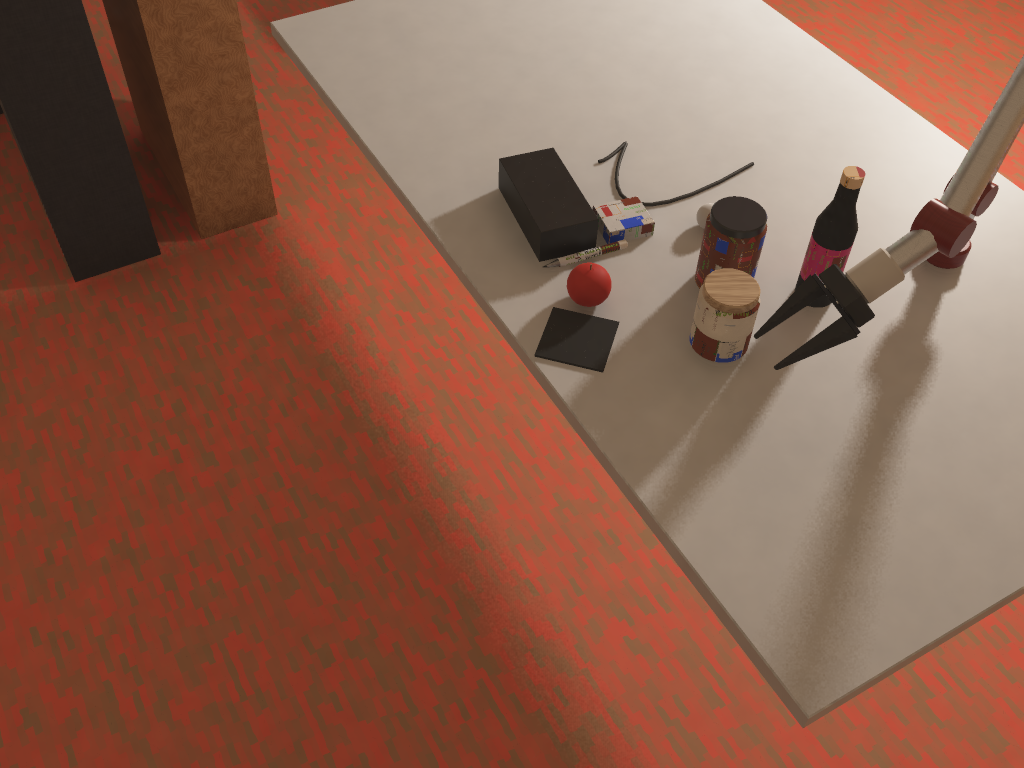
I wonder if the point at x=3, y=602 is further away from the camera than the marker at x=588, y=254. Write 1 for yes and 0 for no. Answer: 1
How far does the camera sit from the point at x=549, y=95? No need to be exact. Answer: It's 194 cm away.
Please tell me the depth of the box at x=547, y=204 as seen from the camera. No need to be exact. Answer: That's 164 cm.
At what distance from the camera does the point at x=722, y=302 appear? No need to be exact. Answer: 142 cm or so.
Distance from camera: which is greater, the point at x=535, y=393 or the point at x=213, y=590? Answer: That's the point at x=535, y=393.
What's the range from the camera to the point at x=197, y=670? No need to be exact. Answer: Roughly 209 cm.
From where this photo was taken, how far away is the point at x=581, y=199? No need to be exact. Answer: Roughly 165 cm from the viewpoint.
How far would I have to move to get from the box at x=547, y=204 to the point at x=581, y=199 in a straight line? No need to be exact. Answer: Around 6 cm.
